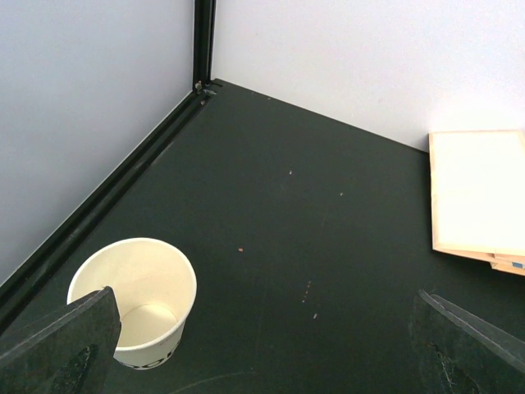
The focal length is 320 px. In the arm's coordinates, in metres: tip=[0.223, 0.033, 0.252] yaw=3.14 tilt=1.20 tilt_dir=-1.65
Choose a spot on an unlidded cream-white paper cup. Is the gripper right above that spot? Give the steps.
Unlidded cream-white paper cup: pixel (150, 275)
Spot straight below the gripper: below the image
Offset right in the image ≈ -0.069 m
Offset up in the image ≈ 0.102 m
Image right, in the arm's axes = (cos(yaw), sin(yaw)) = (cos(3.14), sin(3.14)) = (-1.000, 0.002)
Image up, in the arm's axes = (-sin(yaw), cos(yaw)) = (-0.002, -1.000)
Move = offset right × image right + offset up × image up = -0.069 × (-1.000, 0.002) + 0.102 × (-0.002, -1.000) = (0.069, -0.102) m
Target = tip + move = (0.223, 0.033) + (0.069, -0.102) = (0.292, -0.069) m
Length of the move = √(0.069² + (-0.102)²) = 0.123 m
Lined up (within 0.02 m)? 0.123 ≥ 0.02, so no
